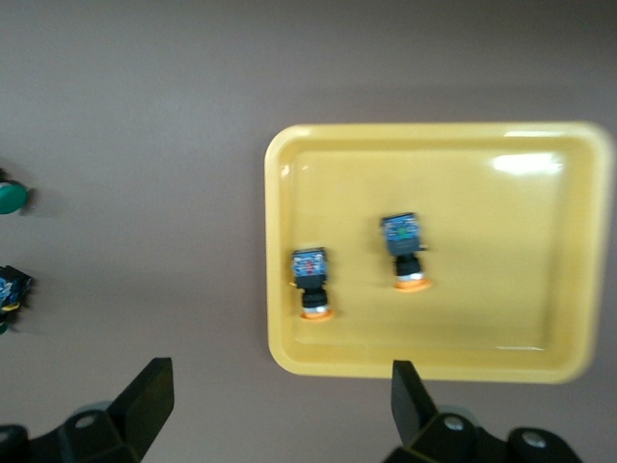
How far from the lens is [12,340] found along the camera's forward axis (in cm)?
45.7

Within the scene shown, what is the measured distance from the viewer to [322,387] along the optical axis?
43.3 cm

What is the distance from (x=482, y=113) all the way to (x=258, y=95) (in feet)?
0.76

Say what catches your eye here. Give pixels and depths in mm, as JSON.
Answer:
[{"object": "tray", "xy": [502, 241], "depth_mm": 396}]

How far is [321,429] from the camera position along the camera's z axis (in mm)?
440

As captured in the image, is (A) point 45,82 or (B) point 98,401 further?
(B) point 98,401

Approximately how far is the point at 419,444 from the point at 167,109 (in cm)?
40.7

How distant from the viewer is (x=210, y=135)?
0.41 meters

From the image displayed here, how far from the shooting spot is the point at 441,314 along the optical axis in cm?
41.3

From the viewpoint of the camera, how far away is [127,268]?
43.3cm

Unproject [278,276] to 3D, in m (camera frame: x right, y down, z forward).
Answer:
(-0.035, 0.046, 0.396)

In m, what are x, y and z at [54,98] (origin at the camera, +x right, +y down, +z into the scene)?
(-0.287, -0.150, 0.413)

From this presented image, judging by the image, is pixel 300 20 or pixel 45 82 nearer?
pixel 300 20

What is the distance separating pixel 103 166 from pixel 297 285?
25.8 cm

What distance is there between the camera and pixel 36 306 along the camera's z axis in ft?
1.47

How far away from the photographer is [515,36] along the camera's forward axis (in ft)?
1.20

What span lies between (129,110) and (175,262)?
0.18 m
